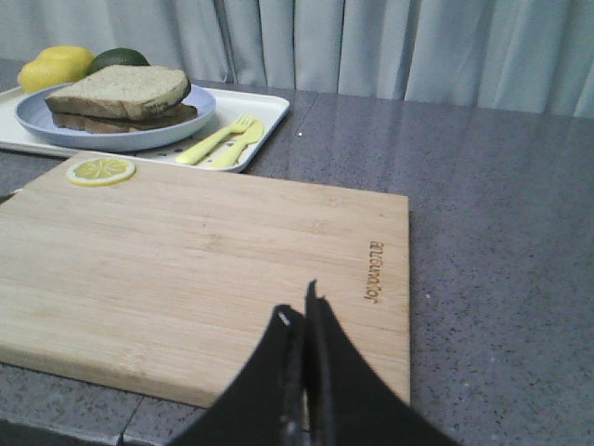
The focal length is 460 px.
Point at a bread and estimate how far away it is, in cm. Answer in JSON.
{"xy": [121, 92], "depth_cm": 50.8}
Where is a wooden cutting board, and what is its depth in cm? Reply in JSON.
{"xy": [143, 283], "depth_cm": 29.5}
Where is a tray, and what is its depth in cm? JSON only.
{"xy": [269, 109], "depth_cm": 65.7}
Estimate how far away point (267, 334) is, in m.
0.095
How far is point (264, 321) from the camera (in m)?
0.270
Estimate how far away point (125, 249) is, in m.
0.327
